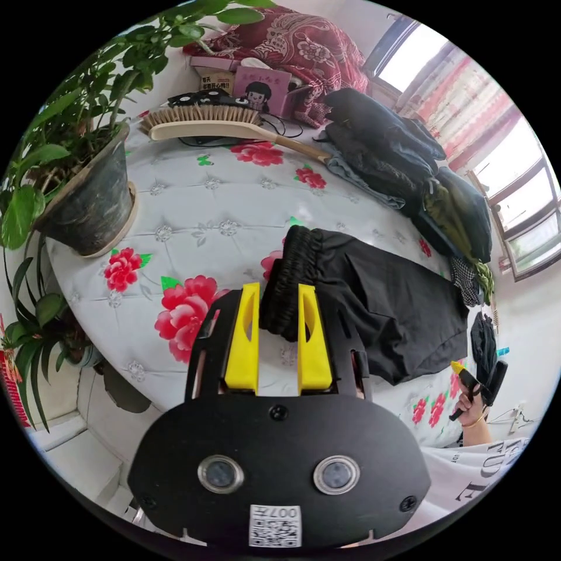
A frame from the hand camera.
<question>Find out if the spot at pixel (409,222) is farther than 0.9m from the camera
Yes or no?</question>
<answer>no</answer>
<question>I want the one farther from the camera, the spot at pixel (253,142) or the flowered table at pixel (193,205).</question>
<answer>the spot at pixel (253,142)</answer>
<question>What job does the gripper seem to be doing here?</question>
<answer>Handling or folding clothes</answer>
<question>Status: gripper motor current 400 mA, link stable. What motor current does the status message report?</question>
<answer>400 mA</answer>
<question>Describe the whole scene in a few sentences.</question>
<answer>A black gripper with yellow fingers is over a white surface printed with red flowers, next to a black garment with a gathered waistband. A long-handled brush, a potted plant, some boxes and a pile of dark clothes sit around the far side. Windows with patterned curtains are at the upper right, and a person's hand holds another yellow-tipped gripper on the right.</answer>
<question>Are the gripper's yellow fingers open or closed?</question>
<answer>Open</answer>
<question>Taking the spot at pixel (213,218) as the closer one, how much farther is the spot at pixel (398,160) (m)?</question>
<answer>0.045m</answer>
